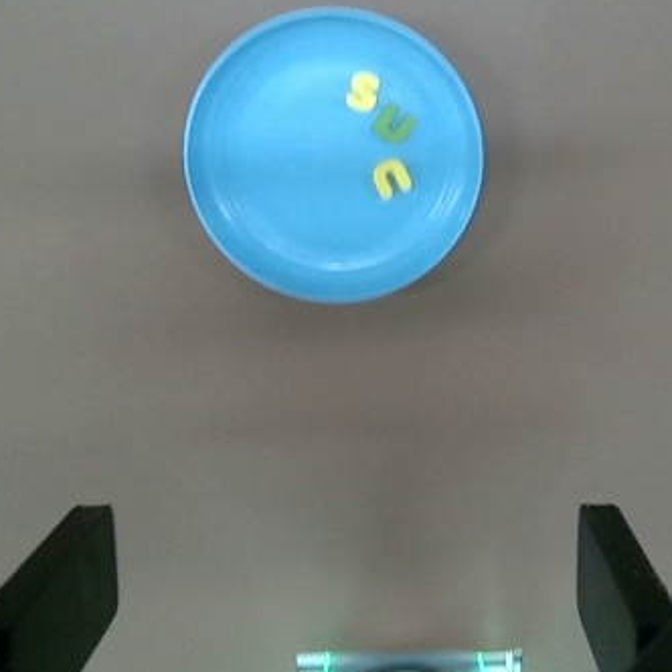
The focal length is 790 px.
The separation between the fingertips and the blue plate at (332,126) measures 385 millimetres.
